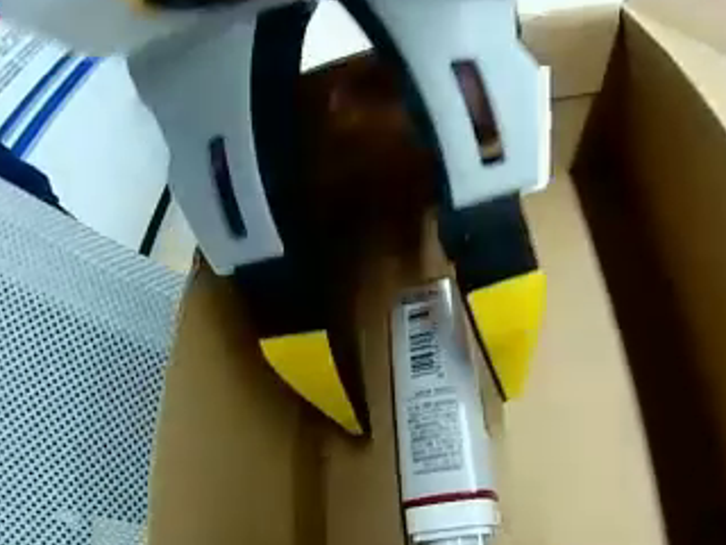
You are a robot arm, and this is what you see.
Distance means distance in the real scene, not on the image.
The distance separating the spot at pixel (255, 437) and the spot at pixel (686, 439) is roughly 145 mm.
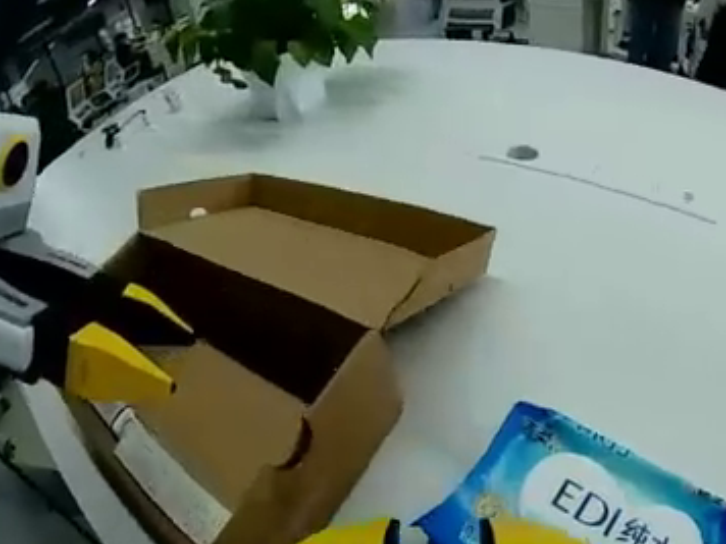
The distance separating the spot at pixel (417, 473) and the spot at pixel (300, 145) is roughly 539 mm.
